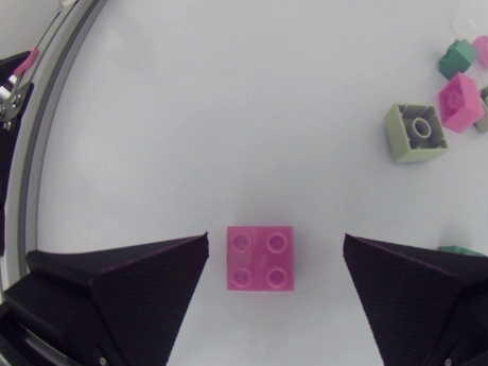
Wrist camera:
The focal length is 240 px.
Q: Suppose someone mistakenly exchanged the positions of the green brick @ (456,62) and the pink brick @ (259,244). Would the pink brick @ (259,244) end up on the right or left of the green brick @ (456,62) from this camera's view?
A: right
Q: Would a left-to-right scan of this photo reach the pink brick @ (259,244) before the green brick @ (456,62)?
A: yes
